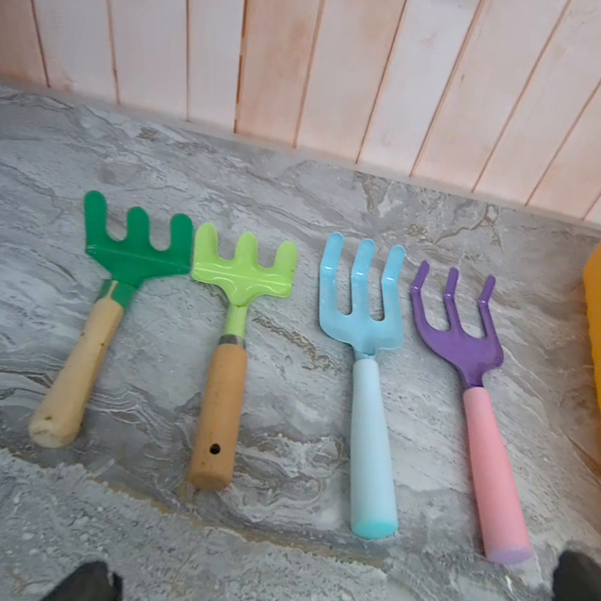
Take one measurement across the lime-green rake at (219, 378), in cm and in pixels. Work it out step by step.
Actual span ≈ 16.4 cm
Endpoints: (197, 486), (249, 233)
Span in pixels = sqrt((249 - 197)^2 + (486 - 233)^2) = 258 px
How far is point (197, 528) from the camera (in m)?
0.234
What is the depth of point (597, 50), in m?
0.428
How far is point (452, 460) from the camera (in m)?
0.294
